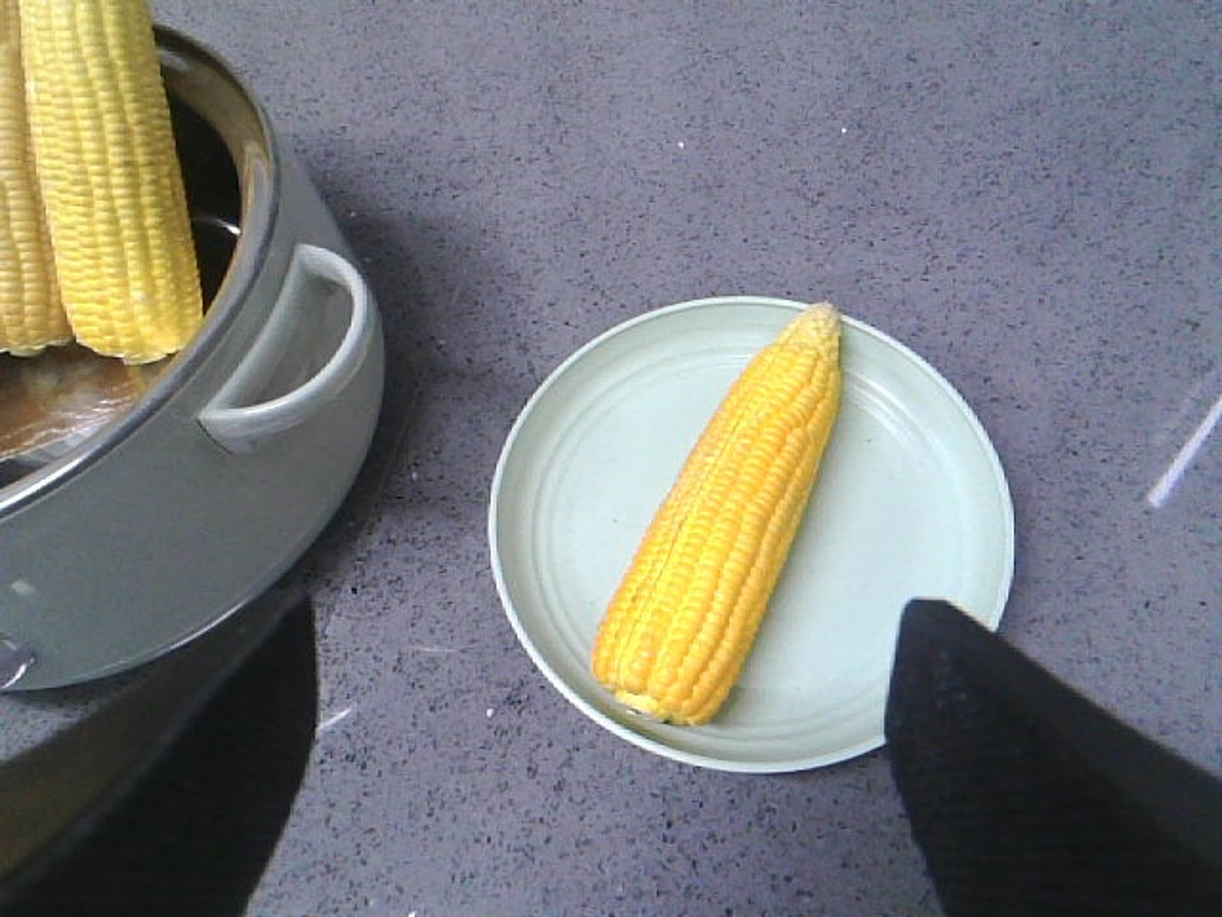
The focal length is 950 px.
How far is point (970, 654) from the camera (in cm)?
10.2
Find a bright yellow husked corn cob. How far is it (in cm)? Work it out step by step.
Position in the image: (690, 602)
Endpoints: (677, 482), (793, 534)
Size in the image = √((793 - 677)² + (534 - 482)²) = 127 px
Actual size ≈ 4.7 cm
Depth = focal length · actual size / size in the image = 950 · 4.7 / 127 = 35.2 cm
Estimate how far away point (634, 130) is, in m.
0.52
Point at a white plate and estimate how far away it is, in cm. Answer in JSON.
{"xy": [909, 514], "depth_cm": 37.4}
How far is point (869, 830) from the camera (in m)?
0.33
